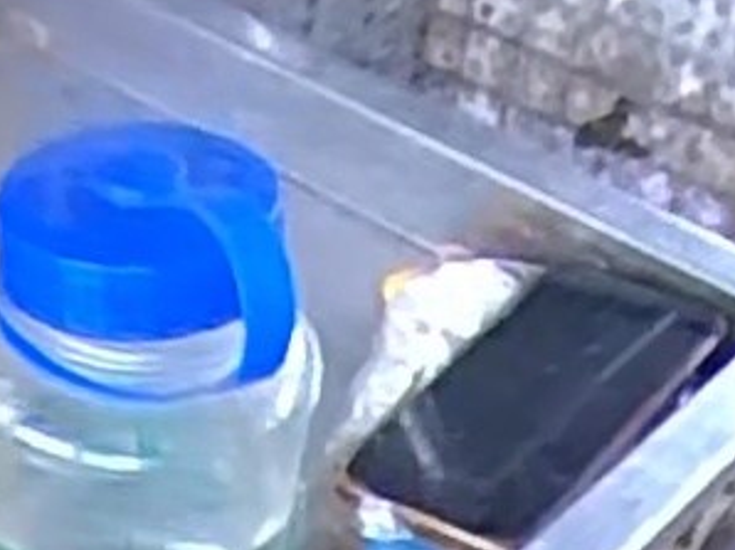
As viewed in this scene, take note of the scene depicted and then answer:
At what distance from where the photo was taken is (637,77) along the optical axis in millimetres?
1177

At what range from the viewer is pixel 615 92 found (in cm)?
119.1

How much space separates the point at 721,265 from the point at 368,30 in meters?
0.54

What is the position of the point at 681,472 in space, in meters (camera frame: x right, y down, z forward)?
(0.103, 0.065, 0.593)

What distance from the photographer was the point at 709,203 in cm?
117.6

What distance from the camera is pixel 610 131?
1.22m

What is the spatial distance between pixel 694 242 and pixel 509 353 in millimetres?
91

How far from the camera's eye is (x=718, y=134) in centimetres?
118.6

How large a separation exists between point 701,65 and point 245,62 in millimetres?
447

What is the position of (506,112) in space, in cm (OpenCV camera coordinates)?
(9.5, -11.1, 125.1)

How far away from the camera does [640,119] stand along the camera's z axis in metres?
1.20

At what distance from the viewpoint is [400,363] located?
66.8cm

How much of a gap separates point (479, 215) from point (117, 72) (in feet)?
0.69

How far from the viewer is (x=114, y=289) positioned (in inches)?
14.99

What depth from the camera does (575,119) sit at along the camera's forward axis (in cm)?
122.3

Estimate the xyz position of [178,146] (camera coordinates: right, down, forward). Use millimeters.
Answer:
(-43, -29, 410)
